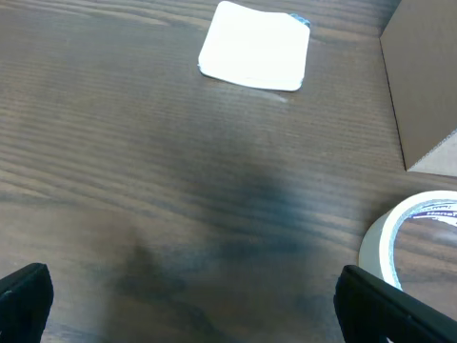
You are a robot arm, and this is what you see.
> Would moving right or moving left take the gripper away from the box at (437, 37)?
left
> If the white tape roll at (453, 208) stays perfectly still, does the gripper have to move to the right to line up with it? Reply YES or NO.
YES
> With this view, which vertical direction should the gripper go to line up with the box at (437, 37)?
up
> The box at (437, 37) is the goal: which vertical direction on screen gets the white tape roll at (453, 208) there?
up
